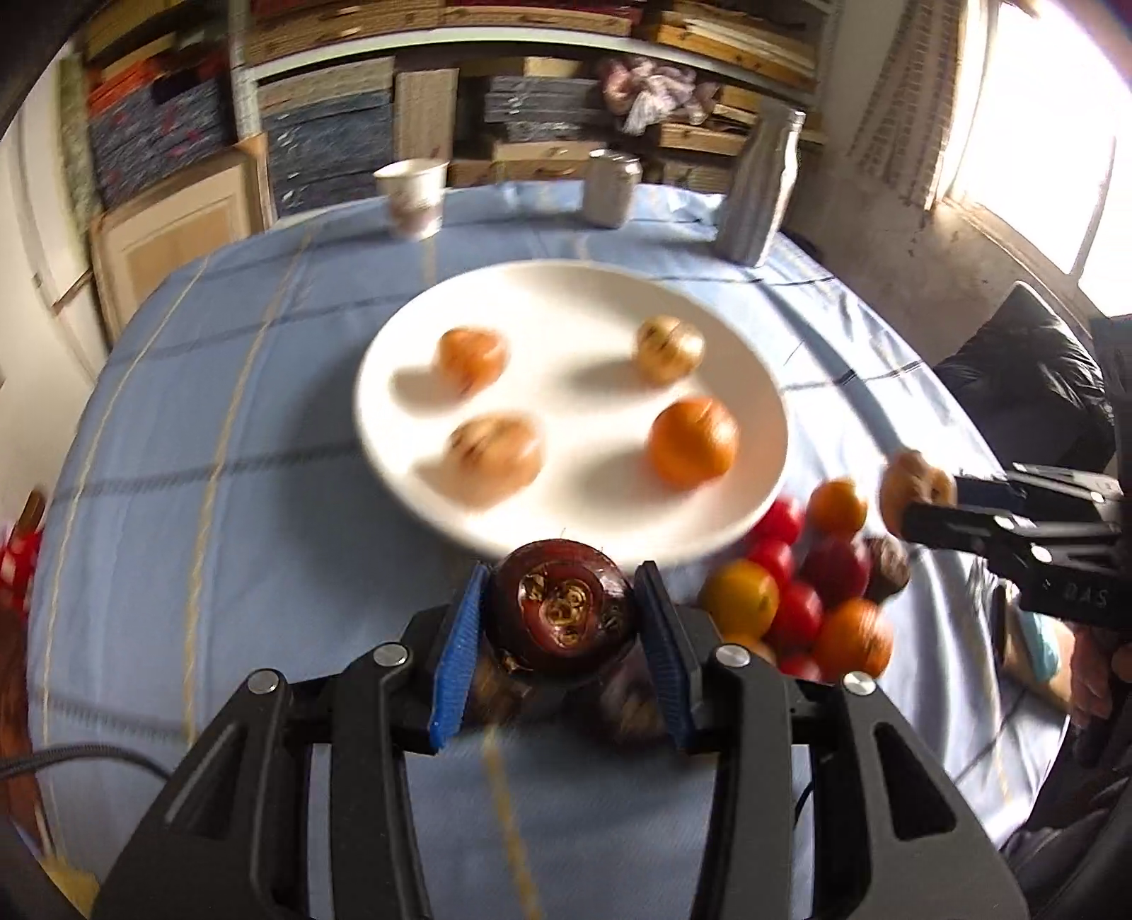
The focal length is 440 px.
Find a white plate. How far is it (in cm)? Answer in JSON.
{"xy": [567, 320], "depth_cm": 31.4}
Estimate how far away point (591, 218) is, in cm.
45.5
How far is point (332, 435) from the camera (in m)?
0.241
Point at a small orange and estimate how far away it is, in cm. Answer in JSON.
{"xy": [693, 439], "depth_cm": 20.5}
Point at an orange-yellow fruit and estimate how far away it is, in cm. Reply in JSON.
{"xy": [855, 640], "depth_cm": 15.6}
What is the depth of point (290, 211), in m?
0.949
